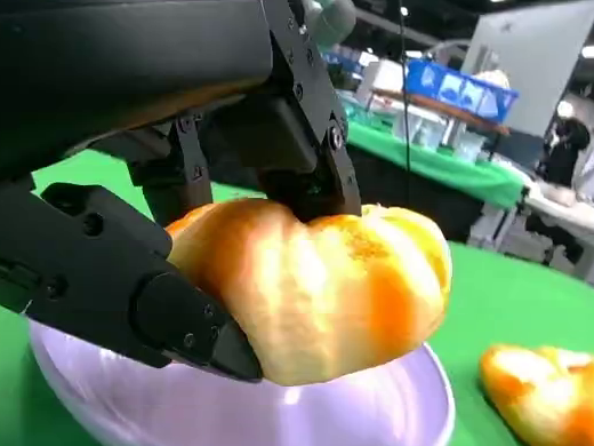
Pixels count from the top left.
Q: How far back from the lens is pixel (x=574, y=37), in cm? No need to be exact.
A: It's about 117 cm away.
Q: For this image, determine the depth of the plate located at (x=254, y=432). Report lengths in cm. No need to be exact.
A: The depth is 18 cm.
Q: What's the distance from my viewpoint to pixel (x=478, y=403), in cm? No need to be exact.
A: Around 25 cm.
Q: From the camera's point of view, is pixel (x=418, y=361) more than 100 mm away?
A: yes
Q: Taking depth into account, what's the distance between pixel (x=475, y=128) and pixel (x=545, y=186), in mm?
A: Best guess: 287 mm.
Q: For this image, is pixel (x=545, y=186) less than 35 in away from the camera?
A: no
